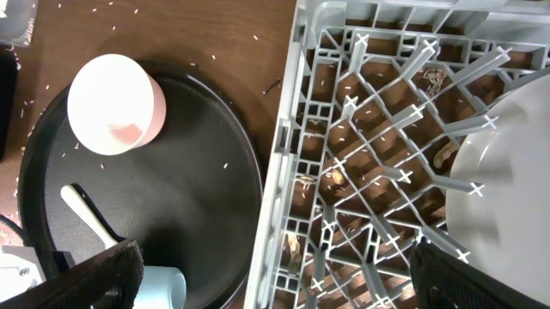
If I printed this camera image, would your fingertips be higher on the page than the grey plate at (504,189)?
no
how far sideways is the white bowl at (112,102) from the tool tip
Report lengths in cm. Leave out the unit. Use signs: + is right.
-21.5
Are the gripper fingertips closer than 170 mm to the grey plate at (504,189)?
no
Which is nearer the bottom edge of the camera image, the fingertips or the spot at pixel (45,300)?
the spot at pixel (45,300)
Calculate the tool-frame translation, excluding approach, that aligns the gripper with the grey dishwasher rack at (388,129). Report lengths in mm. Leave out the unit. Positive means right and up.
(119, -26)
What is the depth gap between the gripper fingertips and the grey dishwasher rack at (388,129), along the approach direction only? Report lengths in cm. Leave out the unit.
20.5
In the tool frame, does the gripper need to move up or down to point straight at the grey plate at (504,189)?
down
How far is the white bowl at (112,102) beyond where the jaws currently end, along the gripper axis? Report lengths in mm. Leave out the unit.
290
